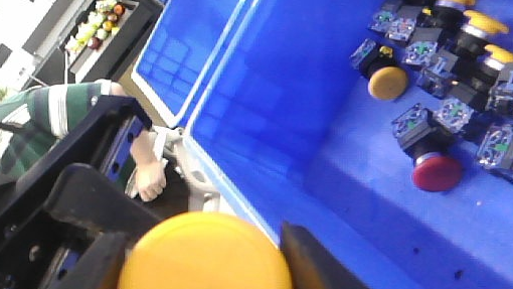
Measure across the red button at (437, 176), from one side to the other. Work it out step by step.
Real span ≈ 2.9 cm
Opposite edges: (437, 156), (437, 190)
Span in pixels = 190 − 156 = 34 px
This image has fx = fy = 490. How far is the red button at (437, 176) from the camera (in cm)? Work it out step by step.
Distance = focal length × real span ÷ span in pixels = 490 × 2.9 ÷ 34 = 41.8 cm
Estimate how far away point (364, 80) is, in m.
0.57
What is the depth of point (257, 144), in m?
0.58
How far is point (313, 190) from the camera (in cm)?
57.2
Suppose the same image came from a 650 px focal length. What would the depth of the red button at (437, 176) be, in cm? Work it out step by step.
Distance = focal length × real span ÷ span in pixels = 650 × 2.9 ÷ 34 = 55.4 cm
